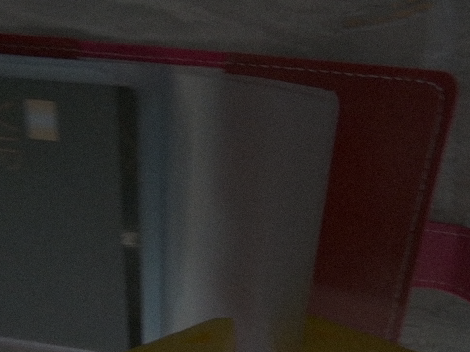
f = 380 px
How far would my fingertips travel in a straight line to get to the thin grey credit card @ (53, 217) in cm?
7.0
